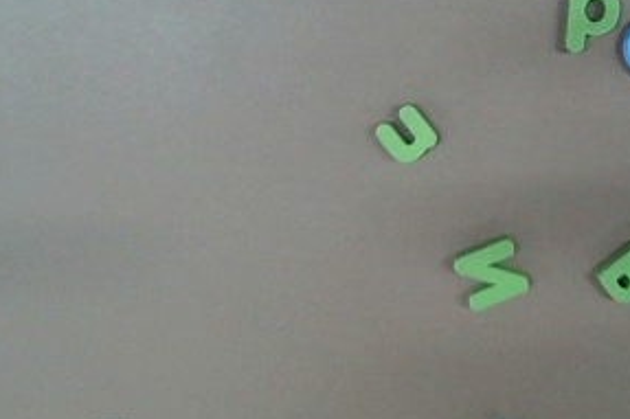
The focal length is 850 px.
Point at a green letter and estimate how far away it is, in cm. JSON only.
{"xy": [501, 281], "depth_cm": 44.2}
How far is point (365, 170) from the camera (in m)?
0.435
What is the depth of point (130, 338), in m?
0.443
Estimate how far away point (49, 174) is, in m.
0.426
